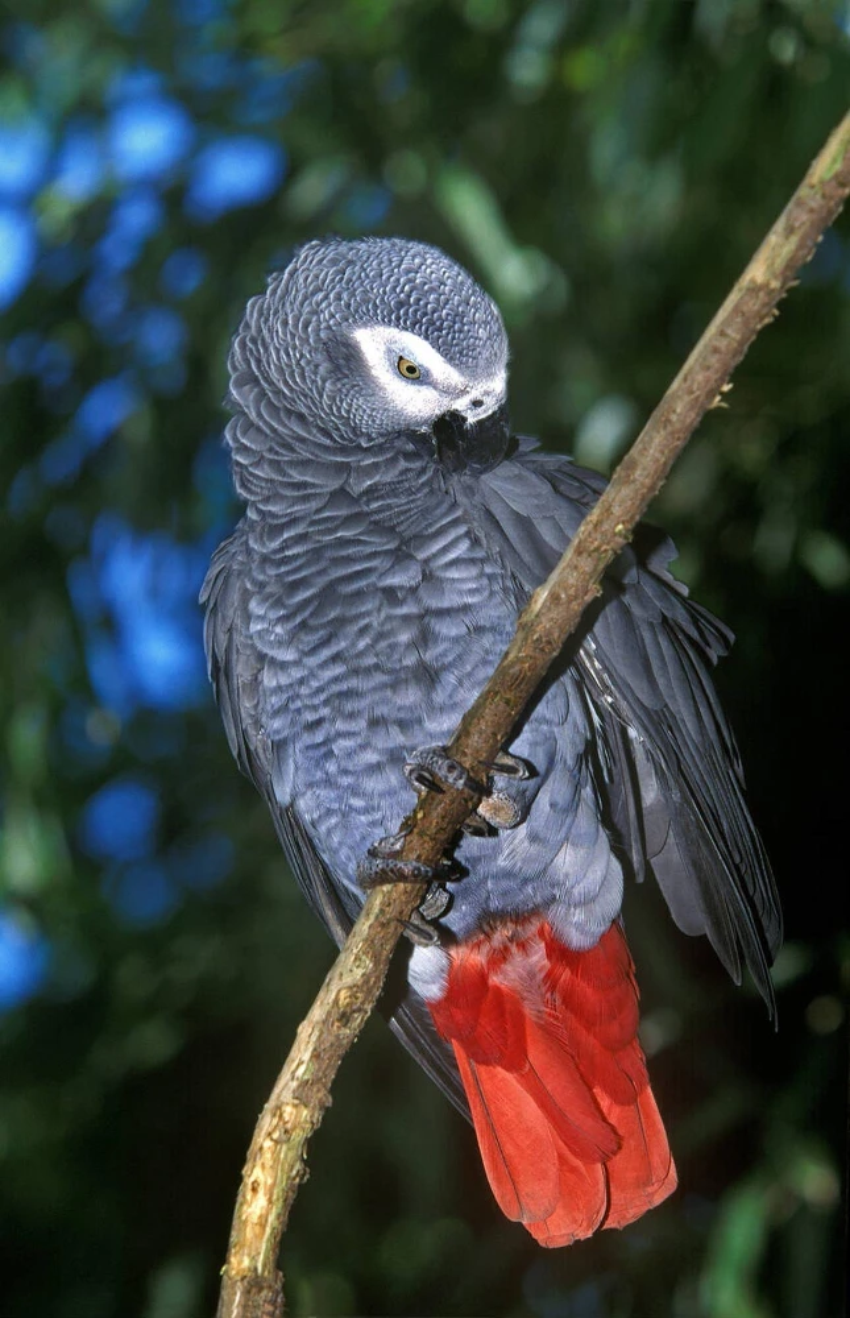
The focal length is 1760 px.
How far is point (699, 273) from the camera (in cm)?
56.0
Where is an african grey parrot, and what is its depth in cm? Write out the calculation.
Location: (407, 658)
Edges: (312, 247), (637, 1211)
Apparent size = √((637 - 312)² + (1211 - 247)²) = 1017 px
Real size ≈ 30.0 cm
Distance = focal length · real size / apparent size = 1760 · 30.0 / 1017 = 51.9 cm
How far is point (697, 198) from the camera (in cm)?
56.3
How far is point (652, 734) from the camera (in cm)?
50.8
